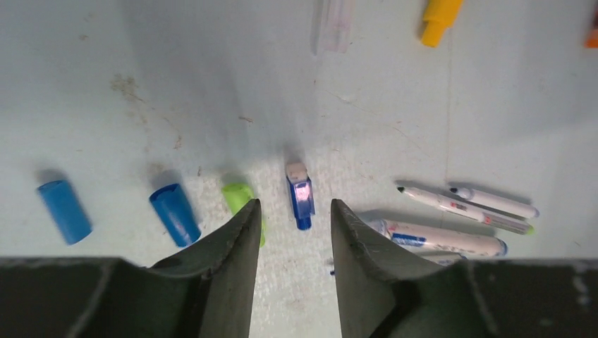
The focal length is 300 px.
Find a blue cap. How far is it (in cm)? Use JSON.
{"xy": [168, 201], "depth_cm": 15.2}
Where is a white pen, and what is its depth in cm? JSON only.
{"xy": [495, 220], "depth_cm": 22.1}
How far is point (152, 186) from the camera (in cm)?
15.8
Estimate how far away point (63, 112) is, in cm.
13.5
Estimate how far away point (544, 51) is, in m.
0.184
